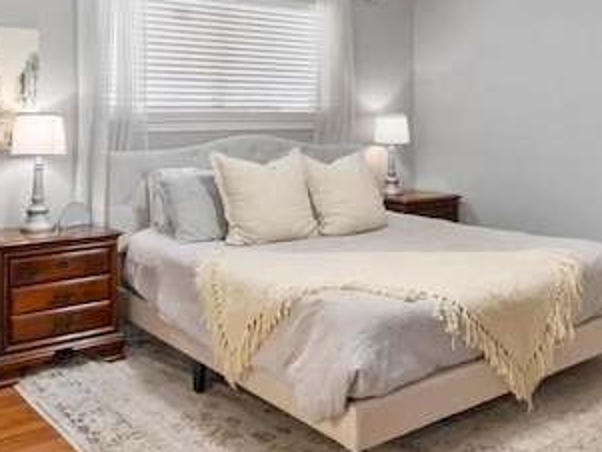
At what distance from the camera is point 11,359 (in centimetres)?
342

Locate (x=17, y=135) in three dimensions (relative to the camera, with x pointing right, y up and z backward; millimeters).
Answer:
(-1492, 483, -3502)

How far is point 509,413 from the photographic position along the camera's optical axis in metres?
3.10

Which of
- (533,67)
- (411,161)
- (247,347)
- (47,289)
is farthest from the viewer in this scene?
(411,161)

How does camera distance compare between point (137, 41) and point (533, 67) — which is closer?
point (137, 41)

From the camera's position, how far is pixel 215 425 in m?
3.00

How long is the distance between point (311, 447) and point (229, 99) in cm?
254

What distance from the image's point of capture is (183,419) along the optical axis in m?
3.07

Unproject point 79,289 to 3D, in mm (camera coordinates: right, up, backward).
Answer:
(-1167, -318, -3610)

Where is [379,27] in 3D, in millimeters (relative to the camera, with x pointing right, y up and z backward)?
(630, 1614, -5322)

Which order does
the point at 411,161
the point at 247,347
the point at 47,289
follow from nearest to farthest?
the point at 247,347
the point at 47,289
the point at 411,161

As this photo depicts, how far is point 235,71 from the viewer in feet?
15.0

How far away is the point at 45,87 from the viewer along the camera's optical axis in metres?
3.81

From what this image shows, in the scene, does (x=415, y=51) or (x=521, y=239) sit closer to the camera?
(x=521, y=239)

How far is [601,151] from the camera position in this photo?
14.7 ft

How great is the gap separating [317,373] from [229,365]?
1.91ft

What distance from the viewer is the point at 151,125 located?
14.0ft

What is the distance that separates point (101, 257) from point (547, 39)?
3319 millimetres

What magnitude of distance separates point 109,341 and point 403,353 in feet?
6.14

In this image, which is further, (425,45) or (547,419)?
(425,45)

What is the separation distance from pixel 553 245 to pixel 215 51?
2.47 meters

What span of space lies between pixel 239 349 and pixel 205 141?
2.02 m

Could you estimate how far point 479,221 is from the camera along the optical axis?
17.3 ft
